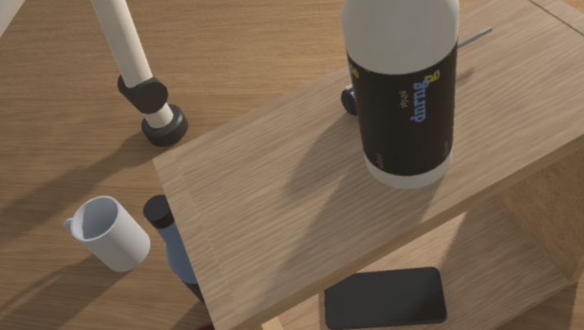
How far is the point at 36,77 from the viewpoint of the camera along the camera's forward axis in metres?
2.288

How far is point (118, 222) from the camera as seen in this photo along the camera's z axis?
0.683 metres

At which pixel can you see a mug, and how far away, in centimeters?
(114,243), 69.1 centimeters

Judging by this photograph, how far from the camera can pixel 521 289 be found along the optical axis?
1.939 feet

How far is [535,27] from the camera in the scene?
398mm

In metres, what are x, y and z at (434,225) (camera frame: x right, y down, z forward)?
(0.092, 0.039, 0.329)

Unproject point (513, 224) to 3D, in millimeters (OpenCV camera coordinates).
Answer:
(279, 74, 640)

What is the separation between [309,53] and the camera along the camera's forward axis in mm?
1984

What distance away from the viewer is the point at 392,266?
64.2 centimetres

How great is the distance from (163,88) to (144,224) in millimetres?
214

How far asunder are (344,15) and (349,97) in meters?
0.116

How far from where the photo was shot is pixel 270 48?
2.055 m

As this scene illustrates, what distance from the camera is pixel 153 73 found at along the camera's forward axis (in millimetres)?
2122

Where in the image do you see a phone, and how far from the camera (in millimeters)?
(386, 299), 610 millimeters

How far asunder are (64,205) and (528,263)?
704mm

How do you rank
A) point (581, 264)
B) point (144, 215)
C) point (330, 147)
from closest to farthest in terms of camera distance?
point (330, 147), point (144, 215), point (581, 264)

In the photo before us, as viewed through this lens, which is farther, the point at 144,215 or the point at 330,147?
the point at 144,215

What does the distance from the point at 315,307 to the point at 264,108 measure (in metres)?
0.319
